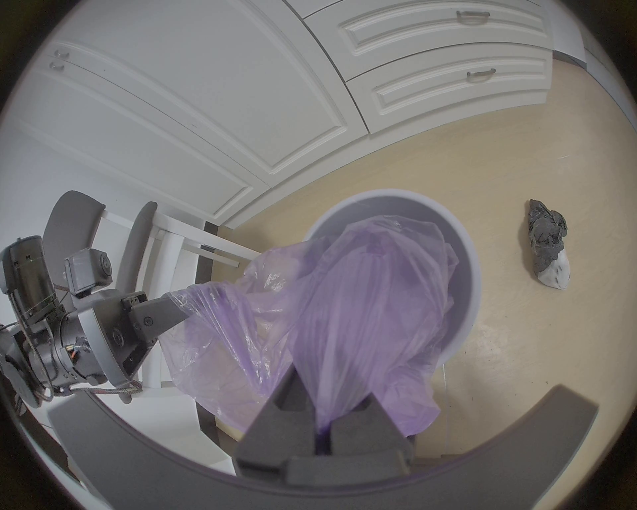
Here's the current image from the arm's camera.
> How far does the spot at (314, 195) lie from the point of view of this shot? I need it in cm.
~62.4 centimetres.
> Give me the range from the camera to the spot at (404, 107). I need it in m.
~0.361 metres.
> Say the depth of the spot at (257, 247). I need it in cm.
~72.1 centimetres.
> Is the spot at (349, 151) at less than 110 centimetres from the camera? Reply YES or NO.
YES.
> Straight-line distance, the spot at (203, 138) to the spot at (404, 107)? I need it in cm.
~58.8 centimetres.
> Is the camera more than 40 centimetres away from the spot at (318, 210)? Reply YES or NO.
YES.
